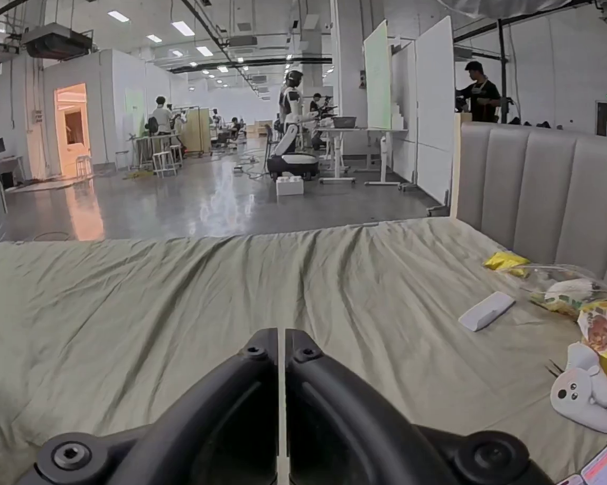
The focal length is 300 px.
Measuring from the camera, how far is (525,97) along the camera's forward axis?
5.018 metres

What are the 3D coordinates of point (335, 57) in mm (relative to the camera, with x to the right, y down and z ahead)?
(687, -3595, 5096)

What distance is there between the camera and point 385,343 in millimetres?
488

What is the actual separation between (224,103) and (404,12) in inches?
184.65

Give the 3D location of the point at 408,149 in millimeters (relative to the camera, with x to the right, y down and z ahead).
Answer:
(1330, -1135, 3483)

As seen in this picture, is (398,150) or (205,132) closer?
(398,150)

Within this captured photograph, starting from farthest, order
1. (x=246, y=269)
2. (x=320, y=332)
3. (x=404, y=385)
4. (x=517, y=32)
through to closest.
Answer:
(x=517, y=32)
(x=246, y=269)
(x=320, y=332)
(x=404, y=385)

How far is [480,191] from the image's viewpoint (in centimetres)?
85.5

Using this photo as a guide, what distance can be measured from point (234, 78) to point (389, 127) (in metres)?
4.539

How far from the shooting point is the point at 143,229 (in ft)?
8.600

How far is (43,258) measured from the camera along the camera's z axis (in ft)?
2.496

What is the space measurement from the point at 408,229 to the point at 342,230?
0.727ft

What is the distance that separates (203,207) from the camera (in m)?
3.226

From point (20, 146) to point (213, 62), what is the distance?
5255mm

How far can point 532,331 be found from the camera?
1.480 ft

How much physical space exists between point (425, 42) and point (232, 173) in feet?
11.733

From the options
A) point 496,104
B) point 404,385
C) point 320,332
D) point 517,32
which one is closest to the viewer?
point 404,385

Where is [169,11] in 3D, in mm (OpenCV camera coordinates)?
(-3186, -5481, 5216)

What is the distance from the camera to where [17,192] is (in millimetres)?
4367

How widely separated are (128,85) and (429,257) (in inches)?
303.38

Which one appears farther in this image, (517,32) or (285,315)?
(517,32)

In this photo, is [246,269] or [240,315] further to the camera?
[246,269]

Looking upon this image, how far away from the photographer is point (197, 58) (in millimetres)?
6114
